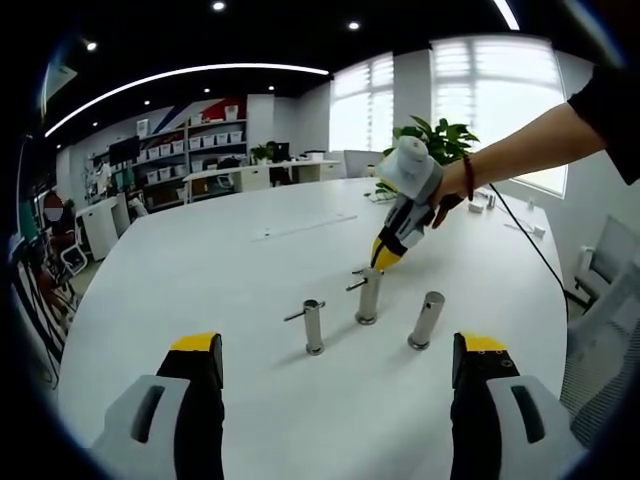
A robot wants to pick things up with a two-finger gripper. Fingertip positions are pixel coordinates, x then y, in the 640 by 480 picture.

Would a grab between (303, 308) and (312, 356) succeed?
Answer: Yes

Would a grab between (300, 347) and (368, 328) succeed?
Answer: No

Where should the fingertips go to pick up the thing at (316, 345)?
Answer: [[271, 338], [340, 321]]

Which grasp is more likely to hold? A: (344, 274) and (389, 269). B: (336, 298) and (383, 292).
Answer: B

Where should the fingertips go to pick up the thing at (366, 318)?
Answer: [[338, 293], [396, 300]]

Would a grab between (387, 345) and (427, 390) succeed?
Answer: No

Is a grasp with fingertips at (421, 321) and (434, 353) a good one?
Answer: No

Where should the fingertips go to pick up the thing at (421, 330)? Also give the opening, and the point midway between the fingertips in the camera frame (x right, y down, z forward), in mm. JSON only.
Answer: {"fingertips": [[408, 313], [445, 326]], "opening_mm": 42, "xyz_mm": [92, 76, 184]}

